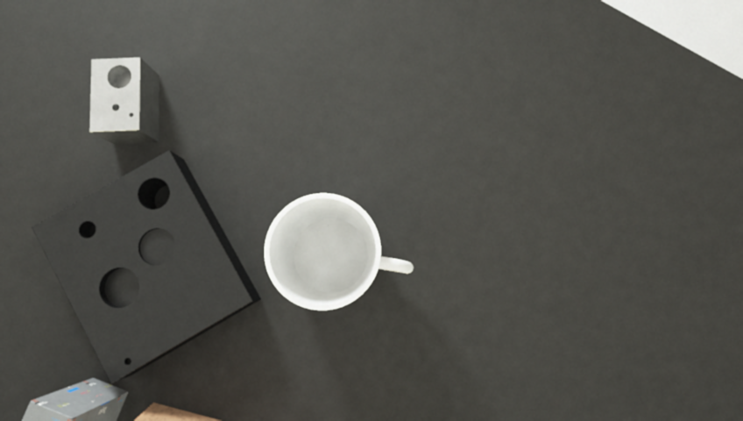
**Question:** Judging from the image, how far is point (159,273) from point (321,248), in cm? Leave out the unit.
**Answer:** 16

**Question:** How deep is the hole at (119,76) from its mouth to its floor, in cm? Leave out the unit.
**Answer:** 2

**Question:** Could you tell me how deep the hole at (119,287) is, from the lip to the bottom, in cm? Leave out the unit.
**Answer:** 1

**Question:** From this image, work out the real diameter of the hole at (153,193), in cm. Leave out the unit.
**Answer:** 3

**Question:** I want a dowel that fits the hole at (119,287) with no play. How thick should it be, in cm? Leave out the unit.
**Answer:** 4

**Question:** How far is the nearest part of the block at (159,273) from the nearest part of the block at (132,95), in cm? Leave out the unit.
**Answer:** 3

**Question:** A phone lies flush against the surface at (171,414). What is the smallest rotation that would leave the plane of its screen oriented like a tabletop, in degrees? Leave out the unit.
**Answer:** 79

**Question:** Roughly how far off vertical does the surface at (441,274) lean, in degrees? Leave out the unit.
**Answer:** 90

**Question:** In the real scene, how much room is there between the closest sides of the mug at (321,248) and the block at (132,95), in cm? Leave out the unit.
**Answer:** 17

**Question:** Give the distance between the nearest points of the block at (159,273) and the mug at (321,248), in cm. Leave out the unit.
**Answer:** 4

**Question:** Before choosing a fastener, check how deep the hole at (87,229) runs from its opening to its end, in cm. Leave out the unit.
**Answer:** 2

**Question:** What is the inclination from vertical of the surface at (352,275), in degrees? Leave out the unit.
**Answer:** 89

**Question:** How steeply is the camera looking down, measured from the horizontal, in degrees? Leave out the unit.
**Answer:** 83

